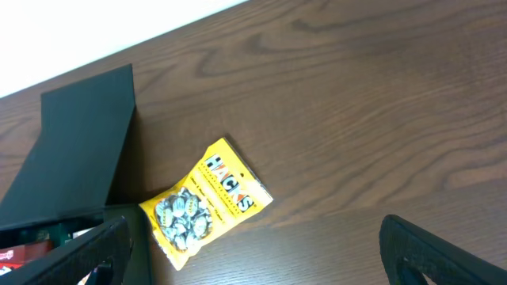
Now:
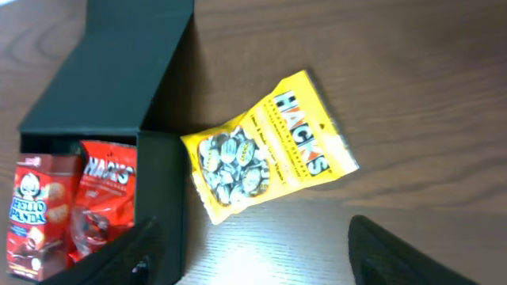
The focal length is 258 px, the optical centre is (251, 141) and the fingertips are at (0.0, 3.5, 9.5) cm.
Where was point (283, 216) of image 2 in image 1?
[230, 248]
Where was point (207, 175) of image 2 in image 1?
[165, 230]
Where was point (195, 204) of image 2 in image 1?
[159, 258]
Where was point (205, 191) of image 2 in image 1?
[166, 244]
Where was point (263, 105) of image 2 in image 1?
[198, 168]
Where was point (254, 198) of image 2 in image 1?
[204, 239]
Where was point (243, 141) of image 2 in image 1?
[189, 197]
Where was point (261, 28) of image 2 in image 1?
[188, 111]
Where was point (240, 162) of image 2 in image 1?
[189, 214]
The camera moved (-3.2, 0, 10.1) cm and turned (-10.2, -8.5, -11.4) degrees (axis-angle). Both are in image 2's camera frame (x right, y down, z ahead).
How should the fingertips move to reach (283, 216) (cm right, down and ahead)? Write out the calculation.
Same point in image 1: (230, 248)
Lens distortion: small
Without the rotation = (230, 248) rotated by (10.2, 8.5, 11.4) degrees = (253, 195)
Shift in x = 253 - 283 = -30 px
Pixels from centre = 253 - 251 = 2 px
Depth = (focal length · move right - pixels from centre · move ahead) / shift = (258 · (-3.2) - 2 · 10.1) / (-30) = (-825.6 - 20.2) / (-30) = -845.8 / (-30) = 28.2 cm
Right of the camera = (x - centre x) · depth / focal length = (283 - 251) · 28.2 / 258 = 3.5 cm
Down from the camera = (y - centre y) · depth / focal length = (216 - 141) · 28.2 / 258 = 8.2 cm
Offset = (right, down, depth) - fingertips = (3.5, 8.2, 28.2) - (0.0, 3.5, 9.5) = (3.5, 4.7, 18.7) cm
Between the fingers? no
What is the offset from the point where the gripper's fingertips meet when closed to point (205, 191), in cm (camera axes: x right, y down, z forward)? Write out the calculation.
Same point in image 1: (166, 244)
Lens distortion: small
Without the rotation = (166, 244) rotated by (10.2, 8.5, 11.4) degrees = (197, 178)
Shift in y = 178 - 191 = -13 px
Pixels from centre = 178 - 141 = 37 px
Depth = (focal length · move down - pixels from centre · move ahead) / shift = (258 · 0 - 37 · 10.1) / (-13) = (0 - 373.7) / (-13) = -373.7 / (-13) = 28.7 cm
Right of the camera = (x - centre x) · depth / focal length = (205 - 251) · 28.7 / 258 = -5.1 cm
Down from the camera = (y - centre y) · depth / focal length = (191 - 141) · 28.7 / 258 = 5.6 cm
Offset = (right, down, depth) - fingertips = (-5.1, 5.6, 28.7) - (0.0, 3.5, 9.5) = (-5.1, 2.1, 19.2) cm
Between the fingers? no
